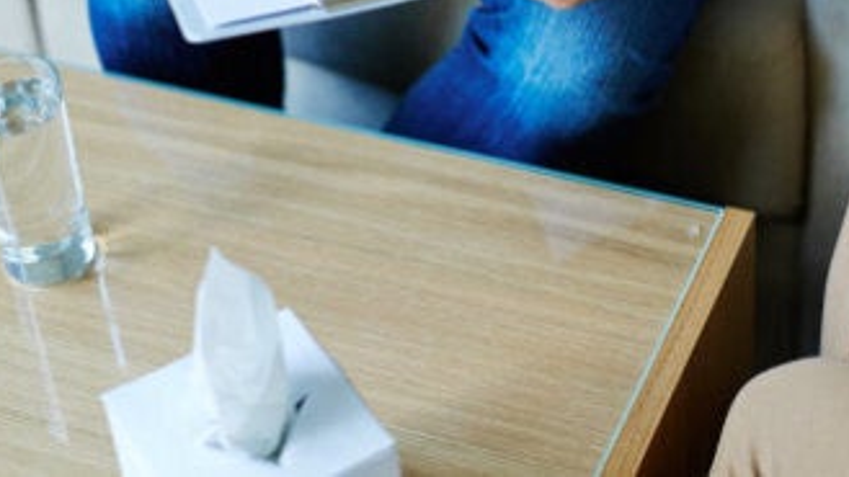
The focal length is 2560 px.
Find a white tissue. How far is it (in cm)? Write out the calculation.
Location: (238, 359)
Endpoints: (218, 251), (254, 455)
Apparent span = √((254 − 218)² + (455 − 251)²) = 207 px
Physical span ≈ 10.0 cm
Distance = focal length × physical span / apparent span = 2560 × 10.0 / 207 = 123.7 cm
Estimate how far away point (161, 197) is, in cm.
144.6
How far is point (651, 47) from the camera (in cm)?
162.9
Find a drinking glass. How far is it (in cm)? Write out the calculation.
Location: (27, 168)
Endpoints: (1, 58), (58, 282)
Apparent span = √((58 − 1)² + (282 − 58)²) = 231 px
Physical span ≈ 12.5 cm
Distance = focal length × physical span / apparent span = 2560 × 12.5 / 231 = 138.5 cm
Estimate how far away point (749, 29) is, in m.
1.685
